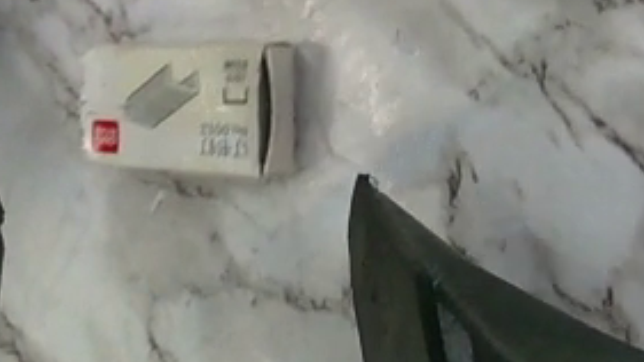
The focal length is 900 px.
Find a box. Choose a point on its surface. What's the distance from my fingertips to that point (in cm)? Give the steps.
Where the fingertips would meet: at (173, 216), depth ≈ 14.9 cm
Box: at (207, 108), depth ≈ 21.2 cm
Forward = object depth - fingertip depth = 21.2 - 14.9 = 6.3 cm
Right of the fingertips ≈ 0.5 cm
Down from the fingertips ≈ -1.7 cm
Straight-line distance = sqrt(forward^2 + right^2 + down^2) = sqrt(6.3^2 + 0.5^2 + (-1.7)^2) = 6.5 cm
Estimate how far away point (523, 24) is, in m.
0.19
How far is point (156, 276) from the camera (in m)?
0.24
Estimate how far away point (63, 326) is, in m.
0.26
